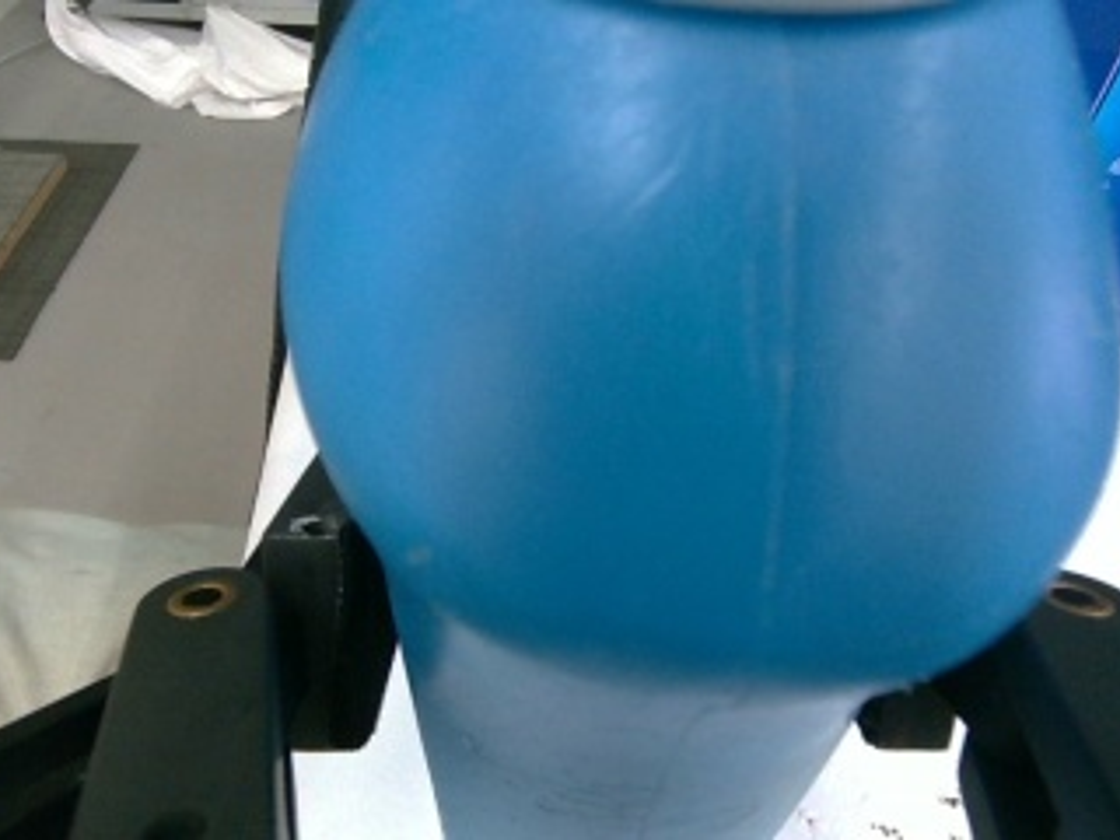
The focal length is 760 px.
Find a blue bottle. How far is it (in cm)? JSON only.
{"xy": [694, 330], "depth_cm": 4.8}
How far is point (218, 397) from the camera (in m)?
1.118
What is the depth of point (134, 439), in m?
1.064
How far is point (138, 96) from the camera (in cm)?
161.8
